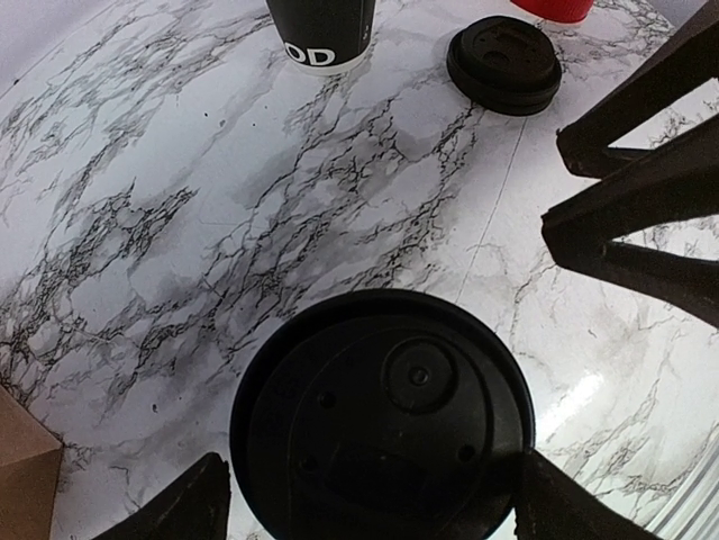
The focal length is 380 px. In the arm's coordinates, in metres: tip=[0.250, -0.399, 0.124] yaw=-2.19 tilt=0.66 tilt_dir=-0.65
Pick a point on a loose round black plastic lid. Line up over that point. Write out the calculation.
Loose round black plastic lid: pixel (503, 64)
Going straight down, the gripper lands at: (369, 475)
Error right in the image: about 0.100 m
Error up in the image: about 0.228 m
Image right, in the arm's axes = (cos(yaw), sin(yaw)) = (cos(-2.19), sin(-2.19)) = (-0.580, -0.814)
Image up, in the arm's axes = (-sin(yaw), cos(yaw)) = (0.814, -0.580)
Move = error right * image right + error up * image up = 0.100 * (-0.580, -0.814) + 0.228 * (0.814, -0.580) = (0.128, -0.214) m
New position = tip + move = (0.250, -0.399) + (0.128, -0.214) = (0.378, -0.613) m
Distance to move = sqrt(0.128^2 + (-0.214)^2) = 0.249 m
Lined up to begin with (within 0.02 m)? 0.249 >= 0.02, so no
